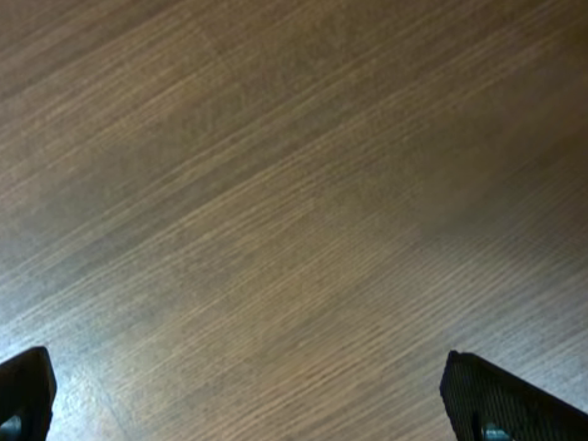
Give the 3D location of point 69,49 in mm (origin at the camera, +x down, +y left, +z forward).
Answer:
(-108, 141, 243)

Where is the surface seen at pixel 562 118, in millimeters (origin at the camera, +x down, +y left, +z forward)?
(-61, -158, 254)

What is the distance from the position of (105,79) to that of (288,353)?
20.1cm

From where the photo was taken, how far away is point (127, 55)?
0.244 m

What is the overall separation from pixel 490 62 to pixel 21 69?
0.290 metres

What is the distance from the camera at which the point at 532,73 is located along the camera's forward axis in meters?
0.255

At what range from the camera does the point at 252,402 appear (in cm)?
23.3

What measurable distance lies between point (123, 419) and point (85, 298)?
0.242 feet

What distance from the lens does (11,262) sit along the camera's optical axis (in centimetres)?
23.2

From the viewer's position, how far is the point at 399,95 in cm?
25.0

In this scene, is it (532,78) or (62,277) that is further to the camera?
(532,78)

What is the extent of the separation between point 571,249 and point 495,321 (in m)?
0.060

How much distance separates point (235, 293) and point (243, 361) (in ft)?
0.129

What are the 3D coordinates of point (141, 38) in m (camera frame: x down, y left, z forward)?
(-0.114, 0.096, 0.246)

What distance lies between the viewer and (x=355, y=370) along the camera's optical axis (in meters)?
0.237

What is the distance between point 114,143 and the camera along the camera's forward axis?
0.788ft

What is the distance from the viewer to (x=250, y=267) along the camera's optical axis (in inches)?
9.40

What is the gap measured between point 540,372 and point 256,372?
162 millimetres

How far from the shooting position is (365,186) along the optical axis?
245mm
